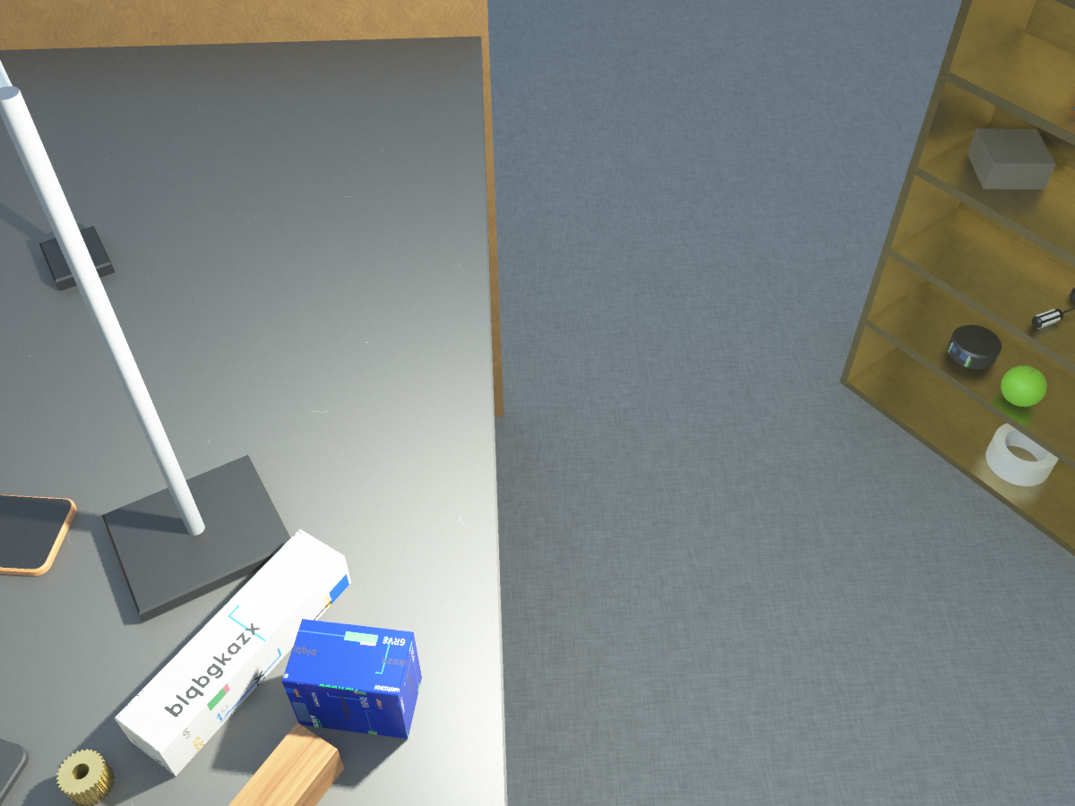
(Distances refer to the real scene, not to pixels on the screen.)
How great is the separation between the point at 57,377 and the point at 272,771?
1.576ft

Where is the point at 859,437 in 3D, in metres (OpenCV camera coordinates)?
(0.612, 0.066, 1.938)

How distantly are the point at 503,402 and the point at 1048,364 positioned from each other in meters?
0.994

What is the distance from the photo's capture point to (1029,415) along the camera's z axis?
5.681 feet

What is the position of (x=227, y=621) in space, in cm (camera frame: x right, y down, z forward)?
(-22.7, 16.0, 74.5)

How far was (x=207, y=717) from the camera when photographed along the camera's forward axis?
0.711m

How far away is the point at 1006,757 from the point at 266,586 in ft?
4.078

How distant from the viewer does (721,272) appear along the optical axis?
2.255 m

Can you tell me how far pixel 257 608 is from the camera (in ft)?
2.468

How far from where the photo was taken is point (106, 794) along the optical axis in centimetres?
69.8

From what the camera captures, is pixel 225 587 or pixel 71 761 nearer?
pixel 71 761

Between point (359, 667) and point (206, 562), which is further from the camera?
point (206, 562)

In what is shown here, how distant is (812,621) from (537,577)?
46.0 cm

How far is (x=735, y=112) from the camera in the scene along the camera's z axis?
8.794ft

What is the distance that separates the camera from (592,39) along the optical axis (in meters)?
2.932

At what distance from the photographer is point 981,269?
1.727 m

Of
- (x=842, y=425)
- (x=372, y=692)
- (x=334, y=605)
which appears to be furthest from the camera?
(x=842, y=425)
